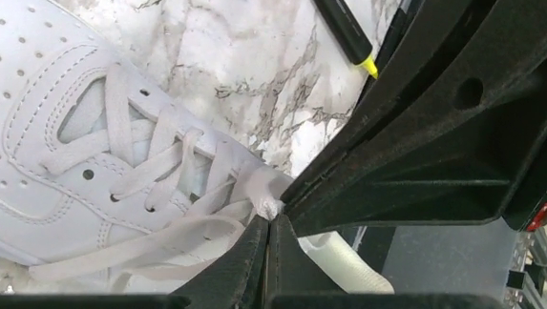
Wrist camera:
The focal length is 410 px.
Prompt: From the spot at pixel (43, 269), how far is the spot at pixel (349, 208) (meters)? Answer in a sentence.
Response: Measured point to point, the spot at pixel (43, 269) and the spot at pixel (349, 208) are 0.13 m apart.

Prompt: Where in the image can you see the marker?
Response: (344, 18)

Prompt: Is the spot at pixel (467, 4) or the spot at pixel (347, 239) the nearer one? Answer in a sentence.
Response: Measured from the camera, the closer of the spot at pixel (467, 4) and the spot at pixel (347, 239) is the spot at pixel (467, 4).

